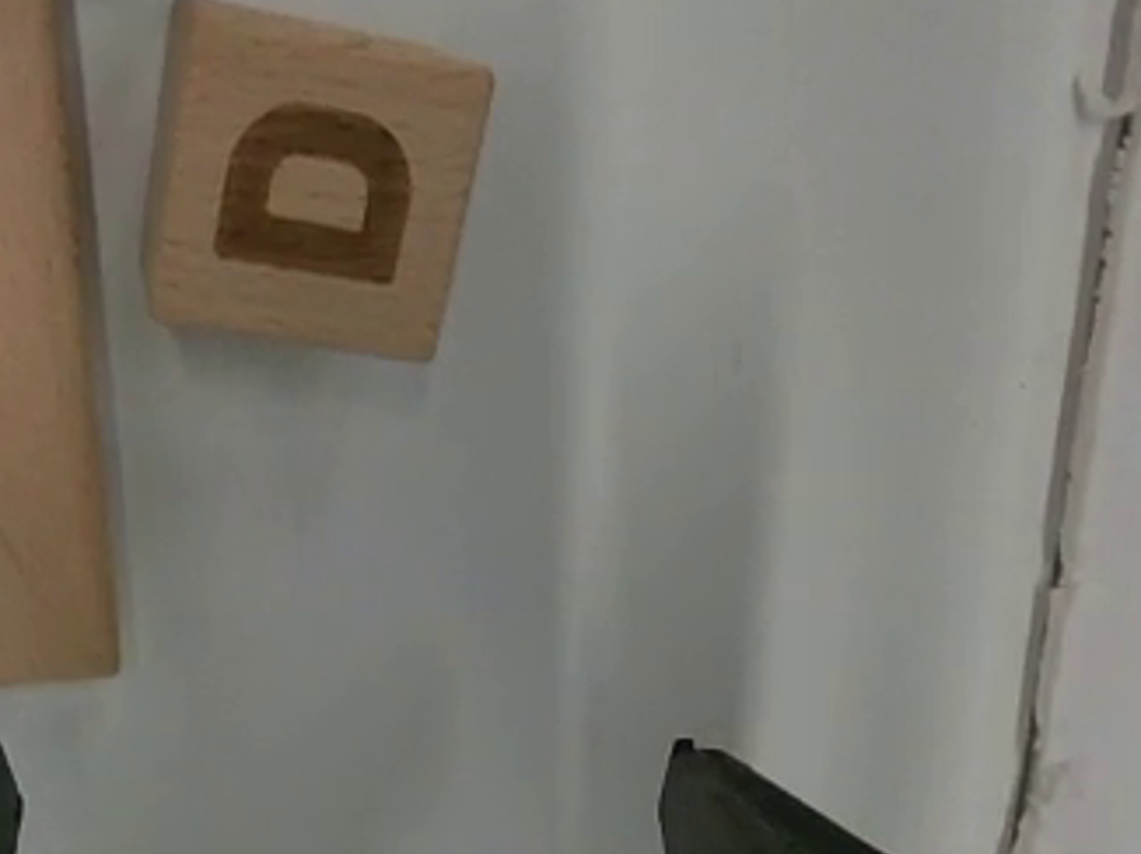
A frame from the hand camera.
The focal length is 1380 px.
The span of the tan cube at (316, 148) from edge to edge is 0.030 m.
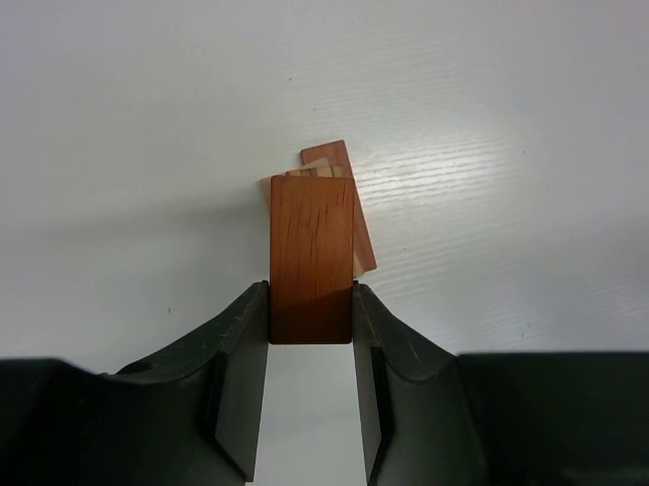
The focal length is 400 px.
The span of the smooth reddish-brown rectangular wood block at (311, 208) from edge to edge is 0.029 m.
